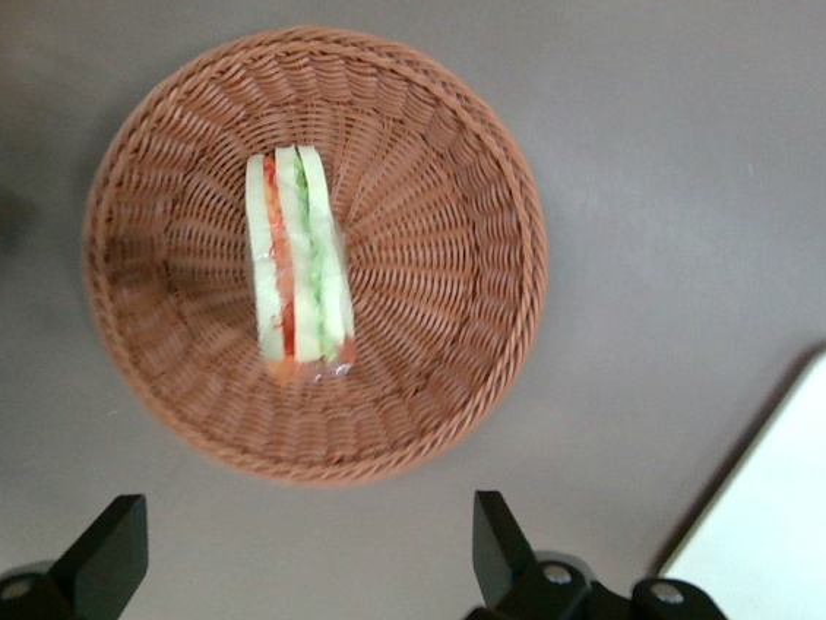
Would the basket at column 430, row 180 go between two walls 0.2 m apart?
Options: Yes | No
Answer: No
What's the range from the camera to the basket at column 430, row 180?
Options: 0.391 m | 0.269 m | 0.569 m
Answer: 0.391 m
